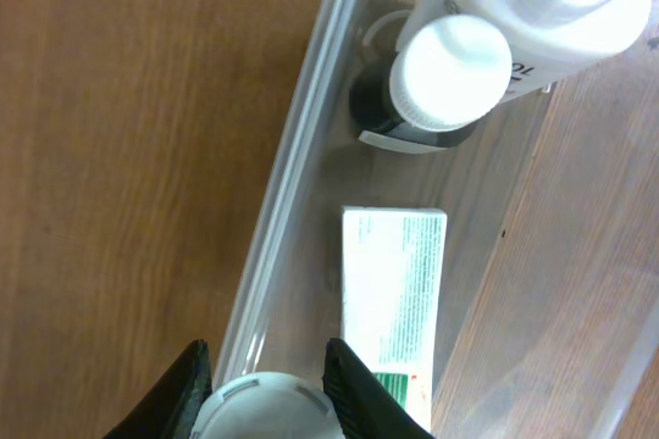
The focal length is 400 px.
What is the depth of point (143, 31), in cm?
23.5
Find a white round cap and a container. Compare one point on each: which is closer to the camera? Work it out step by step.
White round cap: pixel (450, 71), depth ≈ 10.7 cm
Container: pixel (334, 172), depth ≈ 23.0 cm
Depths: 10.7 < 23.0
Closer to the camera: white round cap
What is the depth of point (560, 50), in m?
0.12
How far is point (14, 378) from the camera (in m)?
0.28
